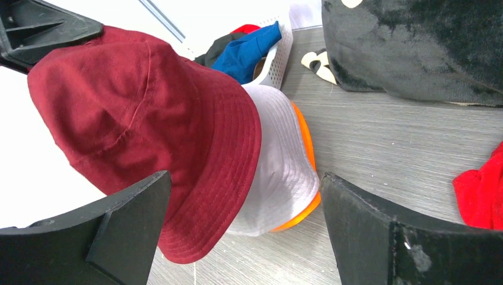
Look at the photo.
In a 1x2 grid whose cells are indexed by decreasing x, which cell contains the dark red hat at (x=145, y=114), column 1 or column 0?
column 1
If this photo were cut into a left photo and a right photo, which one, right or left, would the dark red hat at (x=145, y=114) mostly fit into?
left
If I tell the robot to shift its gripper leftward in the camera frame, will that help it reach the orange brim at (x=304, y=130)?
no
